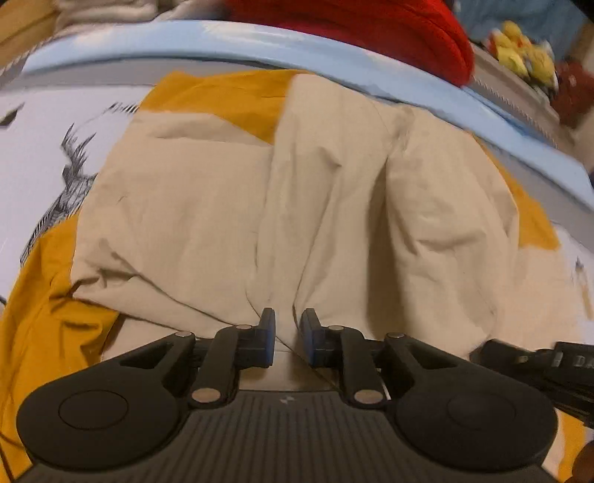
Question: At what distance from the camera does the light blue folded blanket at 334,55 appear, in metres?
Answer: 0.382 metres

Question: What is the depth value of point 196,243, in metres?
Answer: 0.157 metres

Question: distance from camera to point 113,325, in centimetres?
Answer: 13.7 centimetres

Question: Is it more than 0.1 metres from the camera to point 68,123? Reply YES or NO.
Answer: YES

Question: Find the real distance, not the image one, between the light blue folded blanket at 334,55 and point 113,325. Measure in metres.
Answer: 0.482 metres

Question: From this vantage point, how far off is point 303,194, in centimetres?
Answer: 16.3 centimetres

